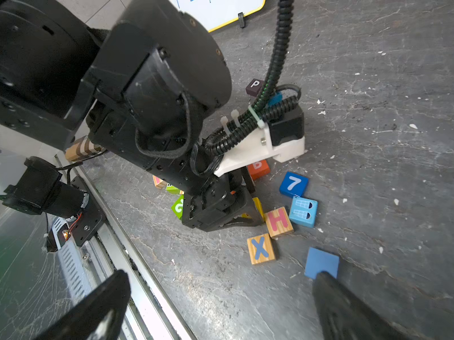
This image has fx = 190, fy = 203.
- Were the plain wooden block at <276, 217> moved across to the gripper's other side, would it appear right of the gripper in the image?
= no
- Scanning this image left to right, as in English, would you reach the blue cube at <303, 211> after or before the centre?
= after
